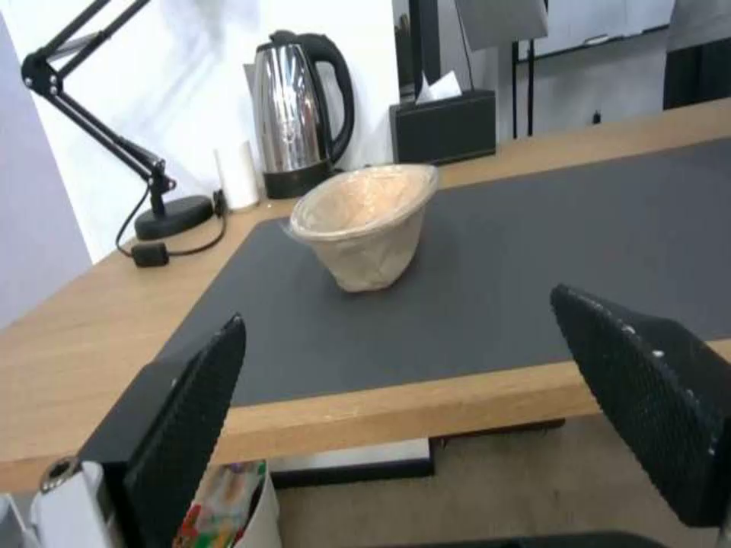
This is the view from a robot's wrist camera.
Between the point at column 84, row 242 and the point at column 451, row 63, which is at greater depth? The point at column 451, row 63
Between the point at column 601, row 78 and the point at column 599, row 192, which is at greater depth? The point at column 601, row 78
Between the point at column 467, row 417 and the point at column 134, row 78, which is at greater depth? The point at column 134, row 78
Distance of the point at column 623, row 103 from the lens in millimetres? Around 2517 millimeters
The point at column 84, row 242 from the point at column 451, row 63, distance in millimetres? Around 2492 millimeters
